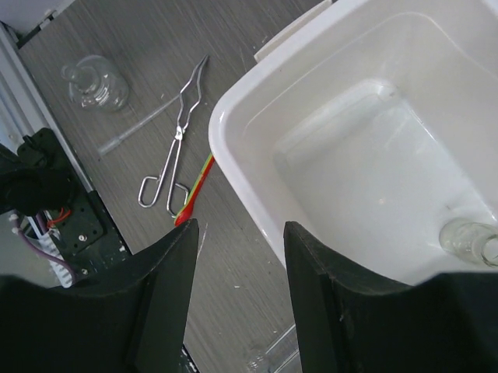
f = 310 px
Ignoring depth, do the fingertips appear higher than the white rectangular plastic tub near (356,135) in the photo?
no
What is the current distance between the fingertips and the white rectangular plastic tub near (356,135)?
11.7in
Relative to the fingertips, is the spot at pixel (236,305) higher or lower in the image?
lower
